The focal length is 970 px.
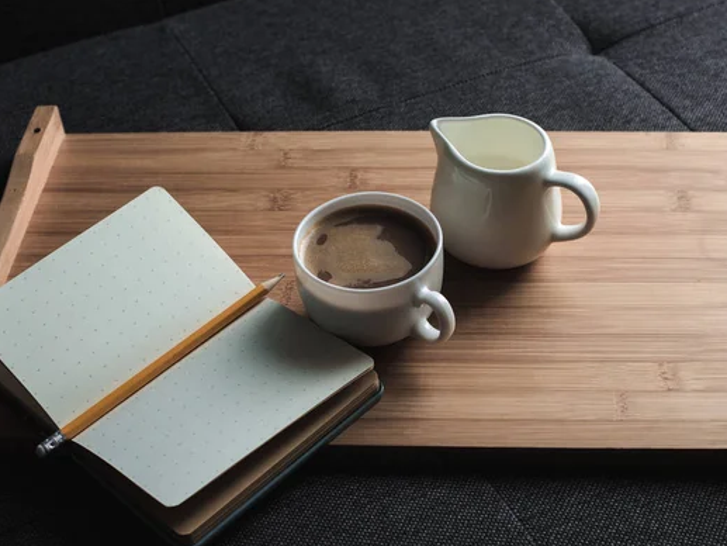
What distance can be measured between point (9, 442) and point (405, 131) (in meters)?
0.52

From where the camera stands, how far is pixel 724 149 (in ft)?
3.34

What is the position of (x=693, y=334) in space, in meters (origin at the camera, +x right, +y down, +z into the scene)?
(0.29, 0.05, 0.85)

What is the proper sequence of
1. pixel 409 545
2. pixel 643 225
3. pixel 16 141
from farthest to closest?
pixel 16 141
pixel 643 225
pixel 409 545

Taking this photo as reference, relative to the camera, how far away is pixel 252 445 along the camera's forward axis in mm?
739

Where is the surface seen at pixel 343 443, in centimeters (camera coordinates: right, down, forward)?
(-2, 14, 80)

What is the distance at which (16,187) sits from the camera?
1004mm

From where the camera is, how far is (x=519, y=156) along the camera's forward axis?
0.90m

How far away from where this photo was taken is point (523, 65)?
1251 mm

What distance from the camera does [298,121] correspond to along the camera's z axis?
120cm

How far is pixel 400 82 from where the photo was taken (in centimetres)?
124

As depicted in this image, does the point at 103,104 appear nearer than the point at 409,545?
No

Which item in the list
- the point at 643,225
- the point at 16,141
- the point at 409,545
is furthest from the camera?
the point at 16,141

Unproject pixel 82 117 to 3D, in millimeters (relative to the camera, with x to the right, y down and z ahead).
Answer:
(-357, -197, 1238)

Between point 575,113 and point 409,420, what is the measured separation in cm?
53

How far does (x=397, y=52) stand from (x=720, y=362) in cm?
64

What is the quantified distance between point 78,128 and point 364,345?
1.90 feet

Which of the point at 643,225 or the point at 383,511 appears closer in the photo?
the point at 383,511

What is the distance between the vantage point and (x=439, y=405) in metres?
0.81

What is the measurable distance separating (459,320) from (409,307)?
0.29 ft

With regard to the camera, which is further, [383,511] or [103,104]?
[103,104]

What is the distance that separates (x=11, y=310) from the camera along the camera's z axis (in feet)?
2.70

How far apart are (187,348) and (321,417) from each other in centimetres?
13
